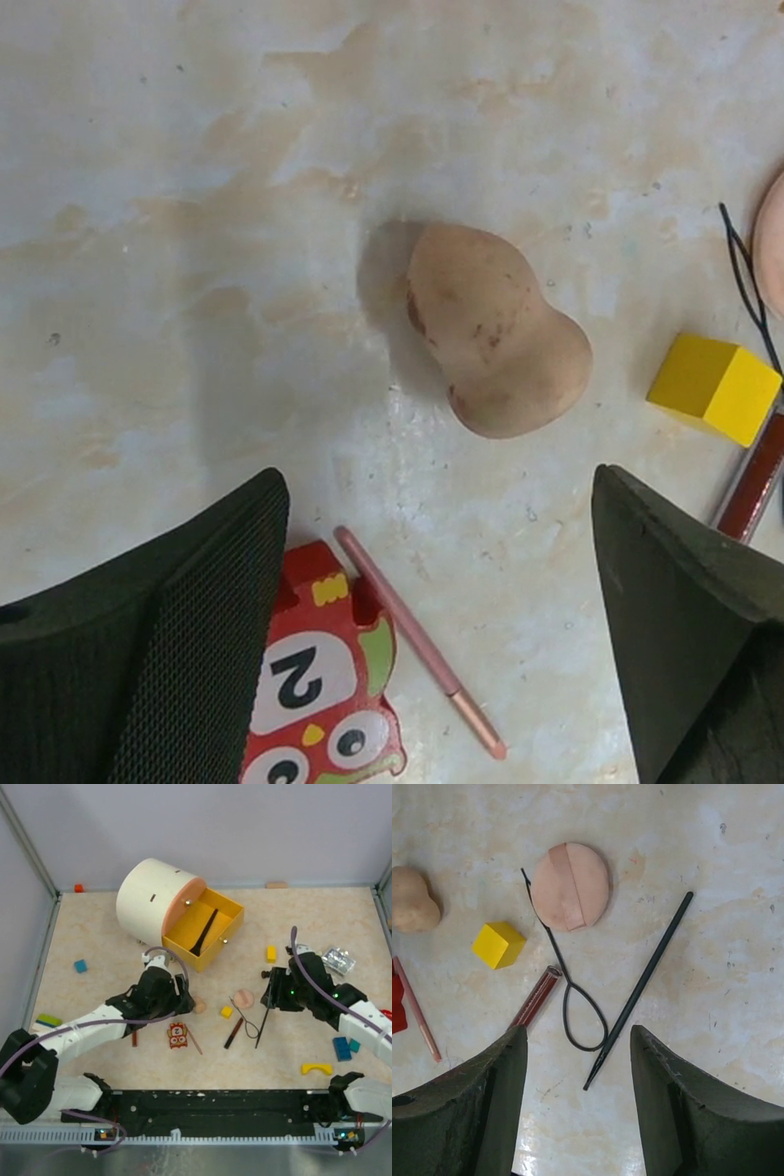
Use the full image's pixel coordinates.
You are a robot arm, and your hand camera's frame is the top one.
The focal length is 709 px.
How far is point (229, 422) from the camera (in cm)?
17.4
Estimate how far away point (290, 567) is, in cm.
17.8
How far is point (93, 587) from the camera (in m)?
0.085
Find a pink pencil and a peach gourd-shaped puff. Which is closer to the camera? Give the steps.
Pink pencil: pixel (419, 641), depth ≈ 21.1 cm
Peach gourd-shaped puff: pixel (497, 330), depth ≈ 17.6 cm
Depths: 17.6 < 21.1
Closer: peach gourd-shaped puff
